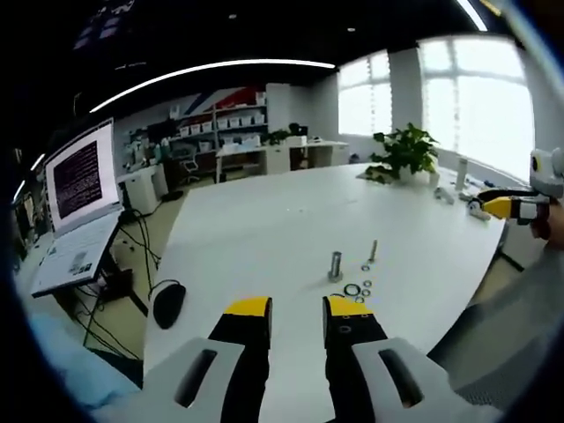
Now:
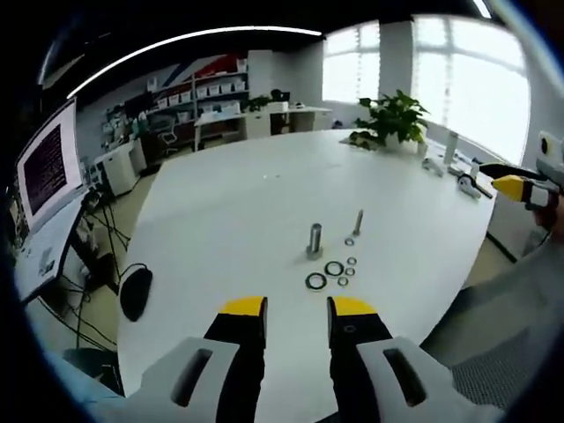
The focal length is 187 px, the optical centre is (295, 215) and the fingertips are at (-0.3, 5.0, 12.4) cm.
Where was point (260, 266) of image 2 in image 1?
[286, 288]
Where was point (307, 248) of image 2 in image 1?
[329, 273]
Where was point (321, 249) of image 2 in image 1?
[341, 274]
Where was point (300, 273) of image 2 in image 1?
[322, 294]
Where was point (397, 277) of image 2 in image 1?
[407, 297]
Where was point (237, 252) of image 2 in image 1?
[265, 275]
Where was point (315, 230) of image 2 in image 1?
[335, 256]
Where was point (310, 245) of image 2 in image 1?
[331, 270]
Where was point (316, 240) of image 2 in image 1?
[337, 265]
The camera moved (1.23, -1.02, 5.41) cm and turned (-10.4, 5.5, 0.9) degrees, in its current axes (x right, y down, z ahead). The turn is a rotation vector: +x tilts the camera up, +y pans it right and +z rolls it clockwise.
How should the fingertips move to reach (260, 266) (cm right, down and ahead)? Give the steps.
Match in image 1: (286, 288)
Lens distortion: too large to triangulate
Depth by eye ≈ 32.0 cm
Right of the camera ≈ -6.2 cm
Down from the camera ≈ 9.1 cm
From the fingertips = (right, down, depth) - fingertips = (-6.2, 9.1, 32.0) - (-0.3, 5.0, 12.4) = (-5.9, 4.1, 19.6) cm
Would the fingertips close on that exact spot? no
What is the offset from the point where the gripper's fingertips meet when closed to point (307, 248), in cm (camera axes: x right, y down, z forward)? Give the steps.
Match in image 1: (329, 273)
Lens distortion: too large to triangulate
Depth by eye ≈ 33.3 cm
Right of the camera ≈ 2.3 cm
Down from the camera ≈ 6.1 cm
From the fingertips = (right, down, depth) - fingertips = (2.3, 6.1, 33.3) - (-0.3, 5.0, 12.4) = (2.6, 1.1, 20.9) cm
Would the fingertips close on that exact spot? no
